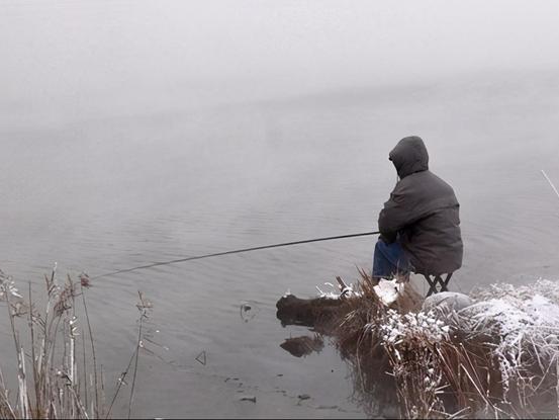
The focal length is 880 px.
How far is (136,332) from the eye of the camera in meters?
7.83

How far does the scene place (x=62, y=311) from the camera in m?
5.08

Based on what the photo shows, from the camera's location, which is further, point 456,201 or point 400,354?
point 456,201

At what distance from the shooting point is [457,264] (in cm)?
676

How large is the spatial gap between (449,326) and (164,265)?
5561mm

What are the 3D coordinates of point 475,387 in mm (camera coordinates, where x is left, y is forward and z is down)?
(-1179, 5291, 1063)

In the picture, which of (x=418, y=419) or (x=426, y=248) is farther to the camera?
(x=426, y=248)

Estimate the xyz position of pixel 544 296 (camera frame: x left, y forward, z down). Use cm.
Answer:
(-183, 610, 60)

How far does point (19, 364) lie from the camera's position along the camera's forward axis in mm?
4833

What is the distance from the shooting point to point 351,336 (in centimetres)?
654

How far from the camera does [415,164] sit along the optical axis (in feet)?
22.1

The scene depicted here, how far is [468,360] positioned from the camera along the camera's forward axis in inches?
215

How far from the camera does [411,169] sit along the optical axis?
676 cm

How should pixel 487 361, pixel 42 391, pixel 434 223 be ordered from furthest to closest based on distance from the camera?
pixel 434 223 > pixel 487 361 > pixel 42 391

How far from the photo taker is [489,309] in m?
5.84

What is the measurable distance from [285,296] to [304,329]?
66 centimetres

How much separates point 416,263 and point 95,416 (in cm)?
271

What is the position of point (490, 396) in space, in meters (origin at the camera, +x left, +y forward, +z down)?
(-1.29, 5.38, 1.14)

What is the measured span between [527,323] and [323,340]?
1.76 m

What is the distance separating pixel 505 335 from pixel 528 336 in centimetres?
14

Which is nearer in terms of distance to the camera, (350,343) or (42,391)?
(42,391)

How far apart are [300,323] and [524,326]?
2.34 meters

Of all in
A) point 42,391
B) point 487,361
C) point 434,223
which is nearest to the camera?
point 42,391
